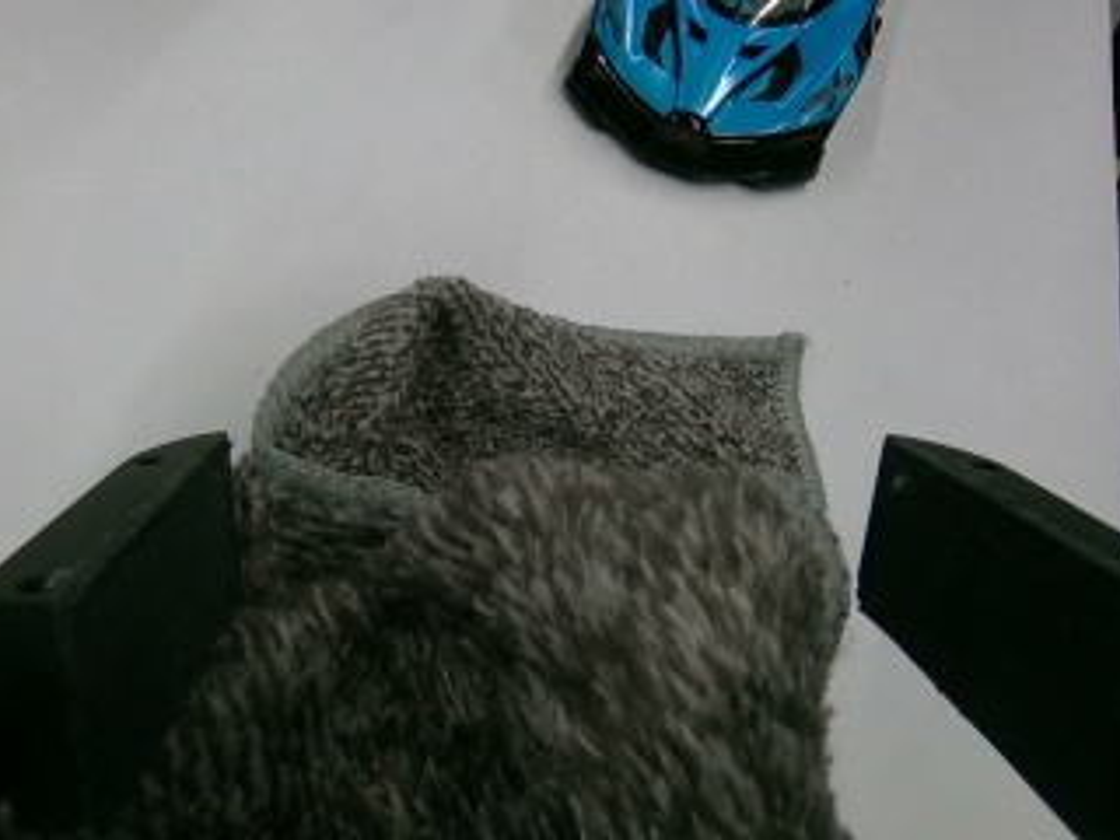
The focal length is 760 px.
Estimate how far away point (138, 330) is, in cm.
15.8
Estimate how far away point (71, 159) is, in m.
0.175
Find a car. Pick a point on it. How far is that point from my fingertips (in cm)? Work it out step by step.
Where the fingertips would meet: pixel (548, 471), depth ≈ 11.4 cm
Car: pixel (726, 75), depth ≈ 17.7 cm
Forward = object depth − fingertip depth = 17.7 − 11.4 = 6.3 cm
Right of the fingertips ≈ 4.7 cm
Down from the fingertips ≈ -8.8 cm
Total distance = √(forward² + right² + down²) = √(6.3² + 4.7² + (-8.8)²) = 11.8 cm
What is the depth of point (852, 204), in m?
0.187
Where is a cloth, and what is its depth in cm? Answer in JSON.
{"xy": [530, 596], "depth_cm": 11.8}
